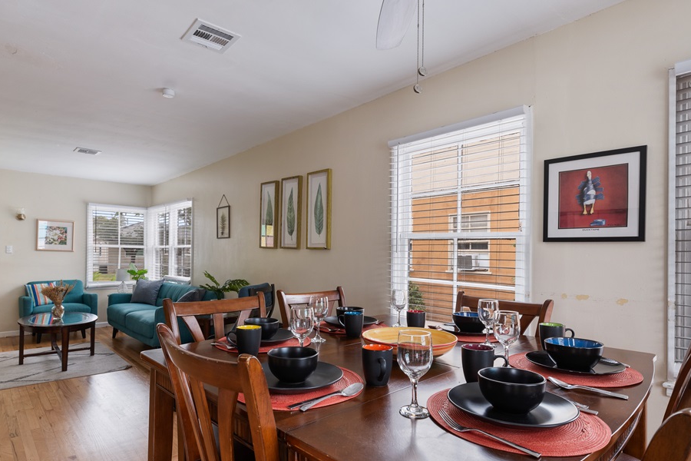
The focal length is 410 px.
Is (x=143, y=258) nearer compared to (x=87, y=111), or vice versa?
(x=87, y=111)

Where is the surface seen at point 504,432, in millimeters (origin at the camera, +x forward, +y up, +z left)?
(833, -422, -330)

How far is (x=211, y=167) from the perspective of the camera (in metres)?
5.47

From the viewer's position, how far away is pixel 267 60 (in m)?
2.67

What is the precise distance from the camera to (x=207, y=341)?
165 cm

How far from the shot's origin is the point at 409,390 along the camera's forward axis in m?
1.12

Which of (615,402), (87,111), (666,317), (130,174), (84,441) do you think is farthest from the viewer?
(130,174)

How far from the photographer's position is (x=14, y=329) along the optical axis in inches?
229

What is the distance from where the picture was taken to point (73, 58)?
2.59 meters

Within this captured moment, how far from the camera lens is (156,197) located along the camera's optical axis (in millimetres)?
7146

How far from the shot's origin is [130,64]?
2.71 metres

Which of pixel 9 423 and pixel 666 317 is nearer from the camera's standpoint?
pixel 666 317

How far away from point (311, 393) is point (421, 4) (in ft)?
6.21

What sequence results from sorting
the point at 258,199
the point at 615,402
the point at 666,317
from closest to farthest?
1. the point at 615,402
2. the point at 666,317
3. the point at 258,199

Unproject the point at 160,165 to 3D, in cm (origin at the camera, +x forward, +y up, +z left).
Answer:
(569, 89, 259)

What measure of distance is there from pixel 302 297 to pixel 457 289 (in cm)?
107

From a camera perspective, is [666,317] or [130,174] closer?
[666,317]

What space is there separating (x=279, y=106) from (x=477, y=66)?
161 cm

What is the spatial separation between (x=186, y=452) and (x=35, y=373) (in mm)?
3940

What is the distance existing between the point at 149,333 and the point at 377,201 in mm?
3093

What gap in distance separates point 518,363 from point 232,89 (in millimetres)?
2716

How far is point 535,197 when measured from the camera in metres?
2.31

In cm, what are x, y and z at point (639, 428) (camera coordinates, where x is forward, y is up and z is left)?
(141, -70, -103)
